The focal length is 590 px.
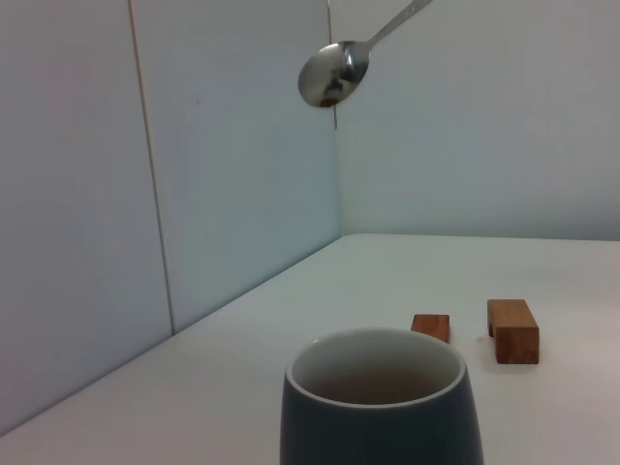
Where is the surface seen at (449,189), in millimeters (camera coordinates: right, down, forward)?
(205, -64, 828)

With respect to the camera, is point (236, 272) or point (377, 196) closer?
point (236, 272)

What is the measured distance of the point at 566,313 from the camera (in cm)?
52.5

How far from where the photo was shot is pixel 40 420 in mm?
422

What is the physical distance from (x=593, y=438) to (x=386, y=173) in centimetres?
56.2

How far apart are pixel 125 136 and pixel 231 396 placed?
0.775 ft

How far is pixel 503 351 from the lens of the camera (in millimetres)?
440

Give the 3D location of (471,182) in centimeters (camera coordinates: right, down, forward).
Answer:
(23.0, -7.2, 81.3)

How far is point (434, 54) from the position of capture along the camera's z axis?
796 mm

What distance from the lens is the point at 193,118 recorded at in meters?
0.582

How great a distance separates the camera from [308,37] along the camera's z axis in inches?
31.29

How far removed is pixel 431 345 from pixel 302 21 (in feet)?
1.986

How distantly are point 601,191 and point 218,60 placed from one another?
1.624ft

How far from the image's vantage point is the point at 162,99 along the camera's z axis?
1.783ft

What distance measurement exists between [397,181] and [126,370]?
500 mm

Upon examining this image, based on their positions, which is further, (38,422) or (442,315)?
(442,315)

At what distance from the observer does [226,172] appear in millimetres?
632

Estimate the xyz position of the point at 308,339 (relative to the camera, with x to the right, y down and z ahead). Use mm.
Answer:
(4, 92, 520)

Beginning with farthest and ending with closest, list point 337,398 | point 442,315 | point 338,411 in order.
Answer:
point 442,315 → point 337,398 → point 338,411

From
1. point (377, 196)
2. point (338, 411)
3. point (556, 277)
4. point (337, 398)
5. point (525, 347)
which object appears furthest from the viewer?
point (377, 196)

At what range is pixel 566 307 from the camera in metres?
0.537

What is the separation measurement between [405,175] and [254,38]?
301 millimetres

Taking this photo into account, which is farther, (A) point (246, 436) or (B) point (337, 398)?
(A) point (246, 436)
